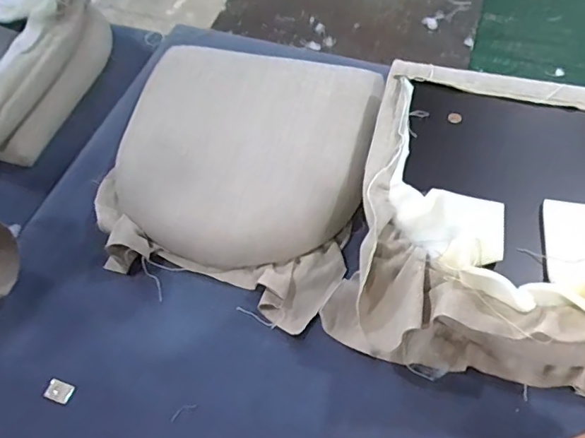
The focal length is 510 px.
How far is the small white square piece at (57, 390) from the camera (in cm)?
74.2
